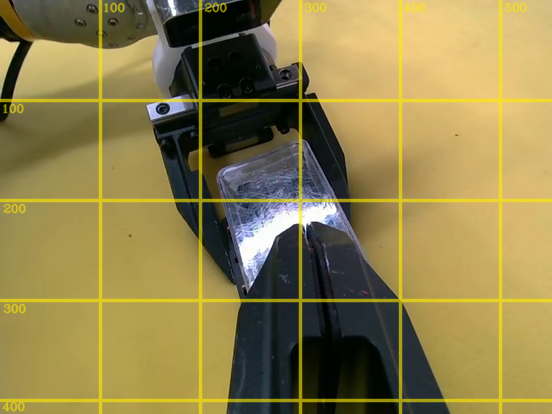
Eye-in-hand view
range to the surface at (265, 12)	13.9 cm
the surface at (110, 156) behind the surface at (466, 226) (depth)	4.0 cm
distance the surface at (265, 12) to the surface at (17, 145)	15.3 cm
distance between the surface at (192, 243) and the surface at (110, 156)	7.5 cm
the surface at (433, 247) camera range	12.8 cm
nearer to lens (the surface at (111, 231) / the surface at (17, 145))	the surface at (111, 231)
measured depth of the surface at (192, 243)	13.6 cm
